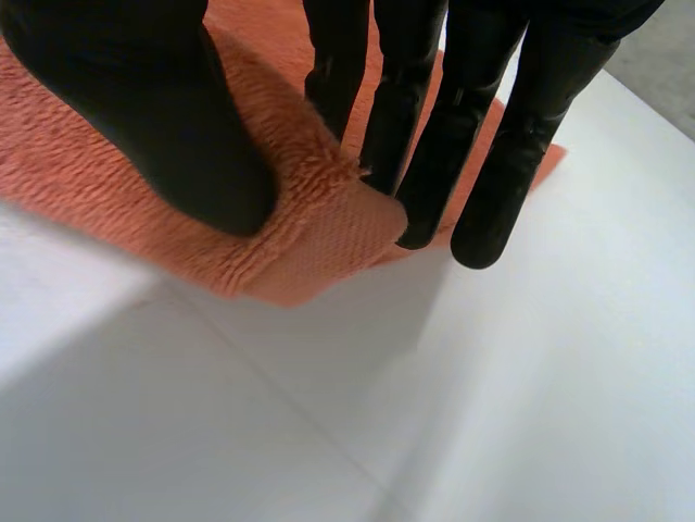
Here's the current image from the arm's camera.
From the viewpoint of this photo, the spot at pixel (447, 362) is 17.1 cm away.
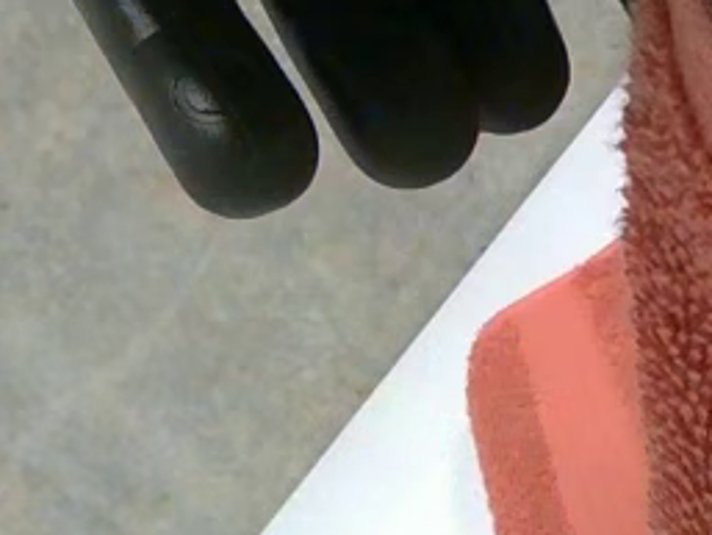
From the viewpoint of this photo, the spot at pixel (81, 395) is 62.4 cm away.
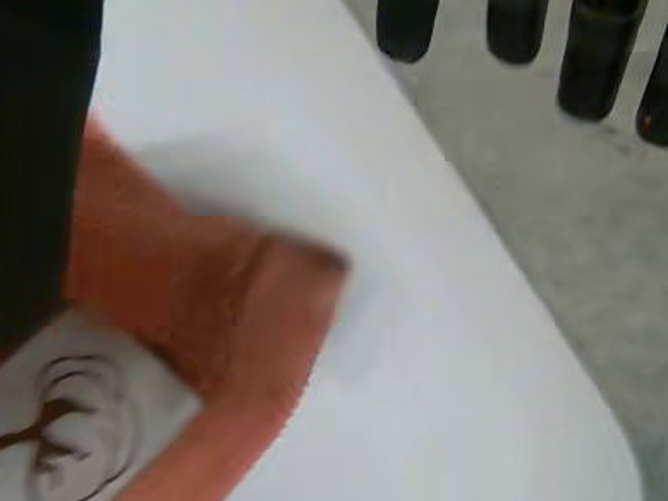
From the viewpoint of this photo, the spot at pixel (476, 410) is 31.7 cm away.
